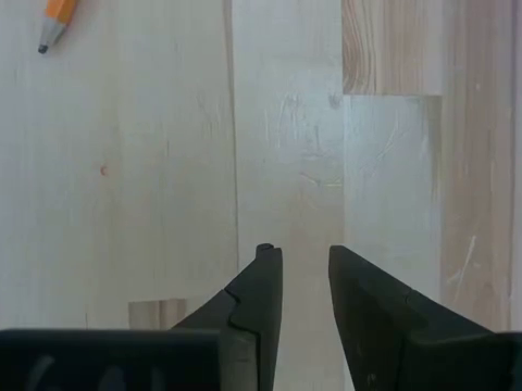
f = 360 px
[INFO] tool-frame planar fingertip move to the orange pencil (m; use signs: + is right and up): (-0.09, 0.07)
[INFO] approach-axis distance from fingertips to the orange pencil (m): 0.04
